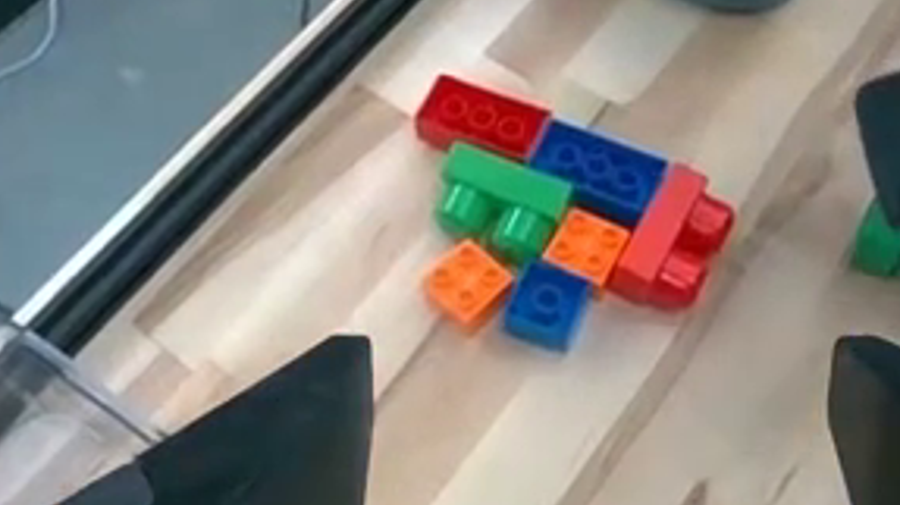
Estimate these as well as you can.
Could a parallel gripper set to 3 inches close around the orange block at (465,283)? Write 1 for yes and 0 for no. 1
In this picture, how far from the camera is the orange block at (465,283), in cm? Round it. ~48 centimetres
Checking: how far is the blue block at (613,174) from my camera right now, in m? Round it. ~0.50 metres
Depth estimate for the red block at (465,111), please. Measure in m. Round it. ~0.52 metres
